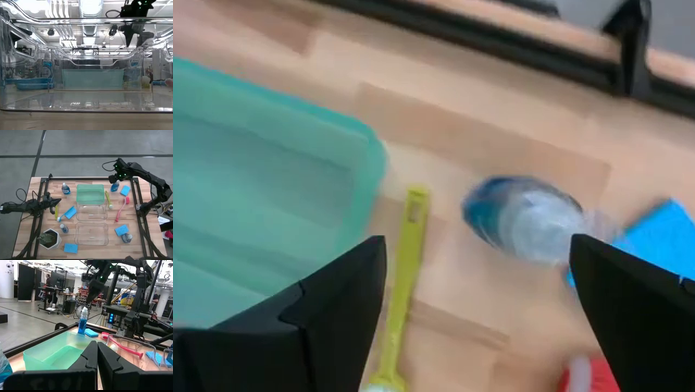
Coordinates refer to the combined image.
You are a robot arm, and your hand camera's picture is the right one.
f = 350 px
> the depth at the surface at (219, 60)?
33 cm from the camera.
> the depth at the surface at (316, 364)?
6 cm from the camera.
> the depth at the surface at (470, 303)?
30 cm from the camera.
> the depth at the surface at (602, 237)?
28 cm from the camera.
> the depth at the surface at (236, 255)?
34 cm from the camera.
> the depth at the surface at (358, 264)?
8 cm from the camera.
